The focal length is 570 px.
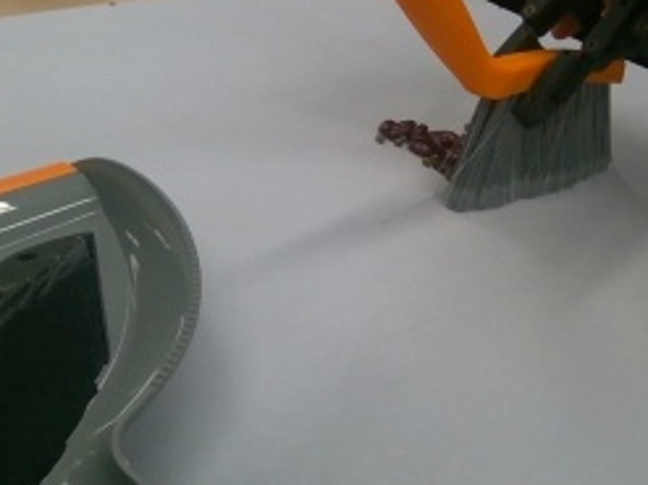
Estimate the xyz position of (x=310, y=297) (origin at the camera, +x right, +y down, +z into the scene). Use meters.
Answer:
(-0.005, 0.022, 0.228)

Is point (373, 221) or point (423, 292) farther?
point (373, 221)

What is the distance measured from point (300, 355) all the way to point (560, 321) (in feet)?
0.388

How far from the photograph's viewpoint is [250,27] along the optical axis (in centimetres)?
43.8

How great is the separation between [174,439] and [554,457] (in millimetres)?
126

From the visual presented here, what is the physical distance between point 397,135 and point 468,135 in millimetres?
56

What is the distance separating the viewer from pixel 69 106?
11.83 inches

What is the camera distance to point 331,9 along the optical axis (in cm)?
51.6

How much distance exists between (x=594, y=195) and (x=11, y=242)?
0.306m

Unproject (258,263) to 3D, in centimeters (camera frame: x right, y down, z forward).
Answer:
(-2.7, 0.9, 23.7)

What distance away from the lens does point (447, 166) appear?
32.4 cm

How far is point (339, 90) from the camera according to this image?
0.380 metres

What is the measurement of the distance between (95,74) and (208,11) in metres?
0.148

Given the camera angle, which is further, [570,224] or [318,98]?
[318,98]

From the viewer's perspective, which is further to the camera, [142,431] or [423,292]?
[423,292]

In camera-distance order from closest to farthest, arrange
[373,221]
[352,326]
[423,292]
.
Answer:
[352,326] → [423,292] → [373,221]

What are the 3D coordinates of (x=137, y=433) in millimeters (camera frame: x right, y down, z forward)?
(-56, 57, 170)

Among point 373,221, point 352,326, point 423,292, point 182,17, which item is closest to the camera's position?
point 352,326

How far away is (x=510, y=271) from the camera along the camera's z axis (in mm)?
266

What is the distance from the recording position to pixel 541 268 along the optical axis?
10.69 inches

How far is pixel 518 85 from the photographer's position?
0.936 feet

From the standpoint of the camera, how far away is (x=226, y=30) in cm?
42.6

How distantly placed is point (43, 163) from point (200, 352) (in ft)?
0.415
